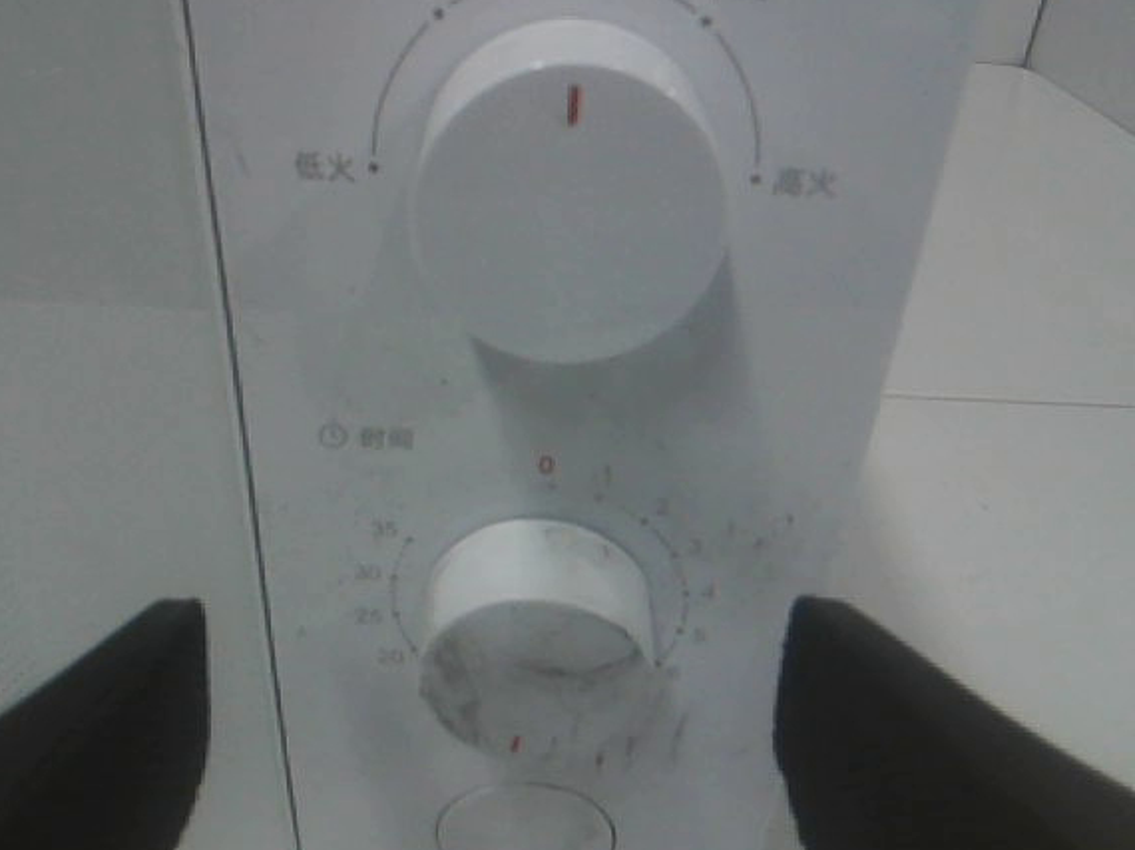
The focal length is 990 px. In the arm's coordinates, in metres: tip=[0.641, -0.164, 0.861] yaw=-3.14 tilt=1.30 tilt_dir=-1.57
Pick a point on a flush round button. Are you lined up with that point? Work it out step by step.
Flush round button: pixel (522, 839)
Going straight down, the gripper lands: below the image
Offset right in the image ~ 0.010 m
Offset up in the image ~ 0.032 m
Image right, in the arm's axes = (cos(yaw), sin(yaw)) = (cos(-3.14), sin(-3.14)) = (-1.000, -0.002)
Image up, in the arm's axes = (-sin(yaw), cos(yaw)) = (0.002, -1.000)
Move = offset right * image right + offset up * image up = 0.010 * (-1.000, -0.002) + 0.032 * (0.002, -1.000) = (-0.010, -0.032) m
Target = tip + move = (0.641, -0.164) + (-0.010, -0.032) = (0.631, -0.196) m
Length of the move = sqrt((-0.010)**2 + (-0.032)**2) = 0.034 m
Lined up (within 0.02 m)? 0.034 >= 0.02, so no
